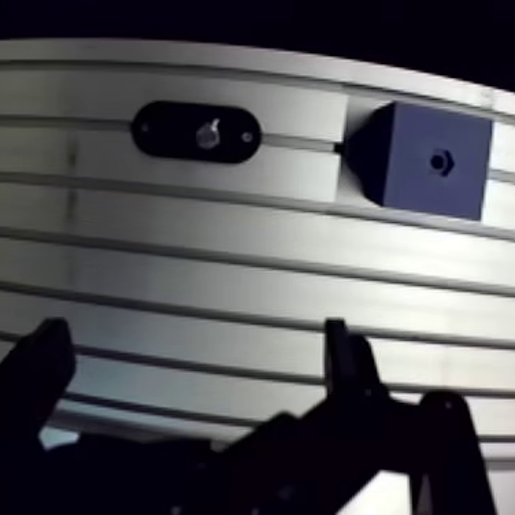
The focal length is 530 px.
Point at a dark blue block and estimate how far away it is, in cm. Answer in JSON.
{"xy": [417, 152], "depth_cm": 34.7}
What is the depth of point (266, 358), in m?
0.451
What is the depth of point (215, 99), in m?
0.403
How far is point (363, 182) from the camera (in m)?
0.414
